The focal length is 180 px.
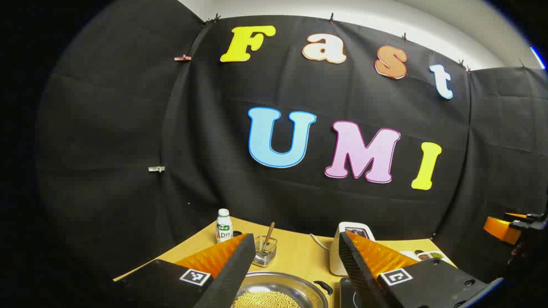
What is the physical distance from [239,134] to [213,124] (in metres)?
0.162

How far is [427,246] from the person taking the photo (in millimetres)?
492

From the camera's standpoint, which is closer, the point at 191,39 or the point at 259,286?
the point at 259,286

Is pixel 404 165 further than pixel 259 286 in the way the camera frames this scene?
Yes

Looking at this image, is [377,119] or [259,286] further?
[377,119]

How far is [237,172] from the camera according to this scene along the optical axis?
2.992ft

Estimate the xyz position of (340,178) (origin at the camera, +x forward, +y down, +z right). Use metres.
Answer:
(0.827, 0.137, 0.326)

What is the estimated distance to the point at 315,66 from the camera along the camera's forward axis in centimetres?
81.4

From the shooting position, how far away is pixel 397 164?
756 millimetres

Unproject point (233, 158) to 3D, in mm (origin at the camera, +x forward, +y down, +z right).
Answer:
(912, 28, -214)

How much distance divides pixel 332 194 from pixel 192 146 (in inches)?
32.43

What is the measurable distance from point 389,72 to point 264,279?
3.874 ft

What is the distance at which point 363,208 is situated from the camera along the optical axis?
2.635 ft

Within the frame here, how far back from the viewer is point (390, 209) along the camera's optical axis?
0.771 metres

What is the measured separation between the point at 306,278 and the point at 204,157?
0.801m

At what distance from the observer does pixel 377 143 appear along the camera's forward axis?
77.5cm

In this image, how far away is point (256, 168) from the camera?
2.966ft
